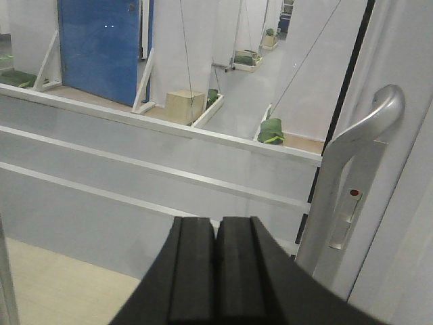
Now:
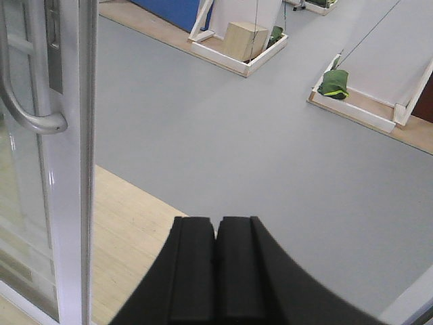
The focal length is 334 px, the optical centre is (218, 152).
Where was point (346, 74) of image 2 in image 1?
[279, 121]
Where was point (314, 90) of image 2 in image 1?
[255, 139]
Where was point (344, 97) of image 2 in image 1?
[282, 141]
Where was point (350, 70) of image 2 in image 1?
[282, 116]
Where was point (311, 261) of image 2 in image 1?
hidden
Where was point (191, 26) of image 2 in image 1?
[132, 100]
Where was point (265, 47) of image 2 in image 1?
[204, 109]
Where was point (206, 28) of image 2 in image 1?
[147, 100]
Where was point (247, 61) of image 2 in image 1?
[189, 124]
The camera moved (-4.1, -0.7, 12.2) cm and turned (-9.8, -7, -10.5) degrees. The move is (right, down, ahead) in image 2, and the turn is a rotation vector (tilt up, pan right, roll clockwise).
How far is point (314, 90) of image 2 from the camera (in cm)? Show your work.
Match in image 1: (255, 139)
Lens distortion: small
Corrected for the turn = (255, 139) rotated by (9.8, 7, 10.5) degrees = (305, 91)
Disparity in x = 305 - 314 = -9 px, too small to triangulate
Depth by eye ~ 261.6 cm
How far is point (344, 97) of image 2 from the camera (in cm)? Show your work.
Match in image 1: (282, 141)
Lens distortion: small
Corrected for the turn = (282, 141) rotated by (9.8, 7, 10.5) degrees = (333, 98)
Disparity in x = 333 - 344 = -11 px
Pixels from centre = 333 - 218 = 115 px
Depth = (focal length * move right - pixels from centre * move ahead) / disparity = (334 * (-4.1) - 115 * 12.2) / (-11) = (-1369.4 - 1403) / (-11) = -2772.4 / (-11) = 252.0 cm
